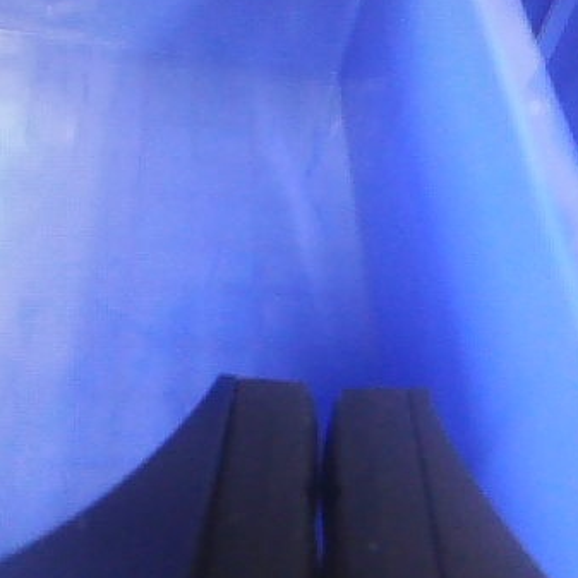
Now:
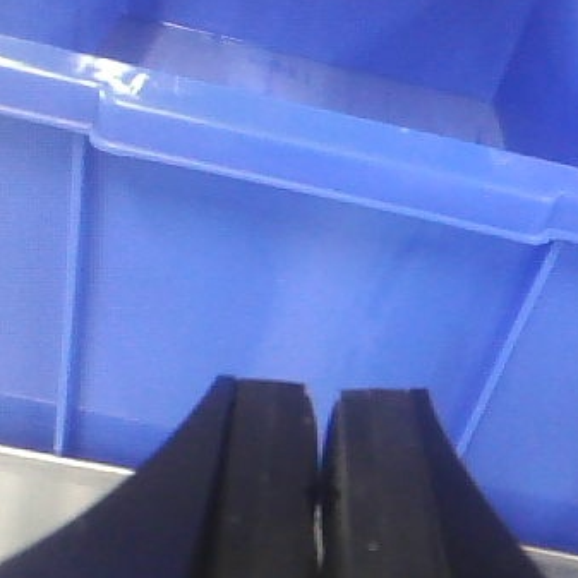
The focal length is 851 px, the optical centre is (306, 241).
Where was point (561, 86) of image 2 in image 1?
[405, 126]
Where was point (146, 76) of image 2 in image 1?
out of view
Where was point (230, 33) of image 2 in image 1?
out of view
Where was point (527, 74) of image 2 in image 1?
[371, 68]
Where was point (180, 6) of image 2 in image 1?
out of view
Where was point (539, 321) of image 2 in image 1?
out of view
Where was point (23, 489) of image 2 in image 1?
out of view
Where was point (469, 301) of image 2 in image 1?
out of view
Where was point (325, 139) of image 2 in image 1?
out of view
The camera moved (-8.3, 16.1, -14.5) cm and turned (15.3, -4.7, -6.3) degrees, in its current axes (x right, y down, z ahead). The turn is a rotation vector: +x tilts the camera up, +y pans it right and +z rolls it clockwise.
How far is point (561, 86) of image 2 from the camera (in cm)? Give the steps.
Same point in image 1: (405, 126)
Lens distortion: small
Without the rotation = (405, 126) rotated by (-15.3, 4.7, 6.3) degrees = (477, 370)
Parallax in y = 370 − 86 = 284 px
Pixels from centre = 370 − 241 = 129 px
Depth = (focal length × move down − pixels from centre × move ahead) / parallax = (851 × 16.1 − 129 × (-14.5)) / 284 = (13701.1 − (-1870.5)) / 284 = 15571.6 / 284 = 54.8 cm
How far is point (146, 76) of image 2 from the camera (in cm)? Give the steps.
Same point in image 1: out of view, so can't triangulate
Depth ≈ 22.8 cm
